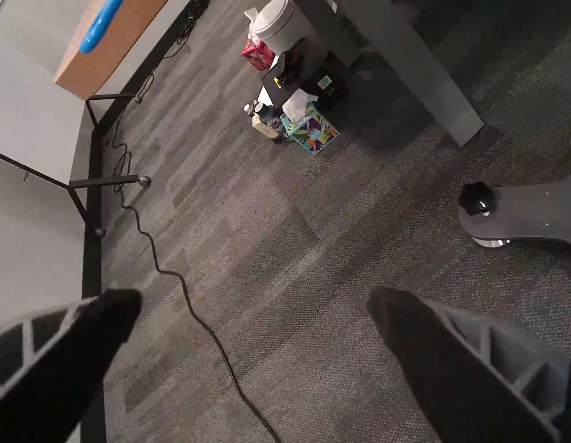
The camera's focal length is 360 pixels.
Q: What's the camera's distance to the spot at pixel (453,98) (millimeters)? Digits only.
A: 760
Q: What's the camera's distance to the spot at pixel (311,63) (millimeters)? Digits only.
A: 1110
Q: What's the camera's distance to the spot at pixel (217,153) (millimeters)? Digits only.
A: 1558
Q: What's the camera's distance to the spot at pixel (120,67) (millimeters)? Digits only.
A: 2684
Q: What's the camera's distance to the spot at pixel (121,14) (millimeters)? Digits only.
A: 264
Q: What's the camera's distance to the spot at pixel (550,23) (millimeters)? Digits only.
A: 771
